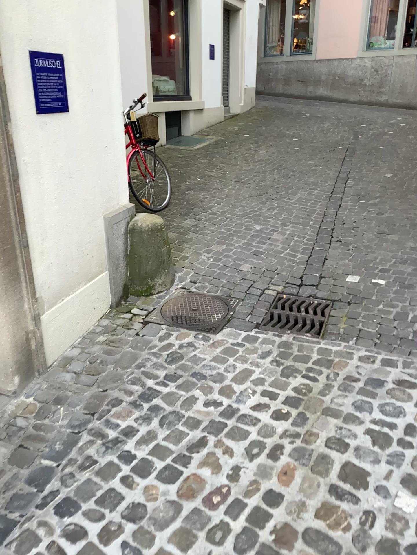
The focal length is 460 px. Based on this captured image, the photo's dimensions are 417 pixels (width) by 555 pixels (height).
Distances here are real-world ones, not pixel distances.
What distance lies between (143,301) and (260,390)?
4.06 feet

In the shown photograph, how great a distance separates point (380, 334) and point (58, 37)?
94.9 inches

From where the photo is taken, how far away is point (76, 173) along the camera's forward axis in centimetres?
259

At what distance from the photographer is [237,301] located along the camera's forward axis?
3236mm

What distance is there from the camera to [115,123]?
9.87ft

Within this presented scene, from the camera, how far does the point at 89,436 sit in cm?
206

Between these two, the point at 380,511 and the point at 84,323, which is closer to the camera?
the point at 380,511

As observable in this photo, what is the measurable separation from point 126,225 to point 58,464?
1703 millimetres

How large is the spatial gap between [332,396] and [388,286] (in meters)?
1.36

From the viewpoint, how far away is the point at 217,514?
1.66 meters

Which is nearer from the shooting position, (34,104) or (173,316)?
(34,104)

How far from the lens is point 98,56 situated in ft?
8.86

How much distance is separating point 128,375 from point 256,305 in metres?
1.09

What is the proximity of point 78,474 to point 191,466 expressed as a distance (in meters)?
0.46

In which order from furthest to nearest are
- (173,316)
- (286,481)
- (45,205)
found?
(173,316)
(45,205)
(286,481)

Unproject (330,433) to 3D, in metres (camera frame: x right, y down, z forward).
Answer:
(0.53, 0.71, 2.01)

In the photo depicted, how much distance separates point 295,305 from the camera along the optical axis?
10.4 ft

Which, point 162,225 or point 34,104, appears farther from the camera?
point 162,225

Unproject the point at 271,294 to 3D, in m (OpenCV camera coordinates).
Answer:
(0.46, 0.17, 3.31)

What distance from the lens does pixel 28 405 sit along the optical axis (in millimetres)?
2268

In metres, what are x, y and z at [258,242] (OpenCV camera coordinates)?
(0.46, -0.26, 4.14)

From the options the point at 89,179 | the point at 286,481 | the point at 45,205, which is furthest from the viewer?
the point at 89,179

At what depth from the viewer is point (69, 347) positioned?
2.73 meters
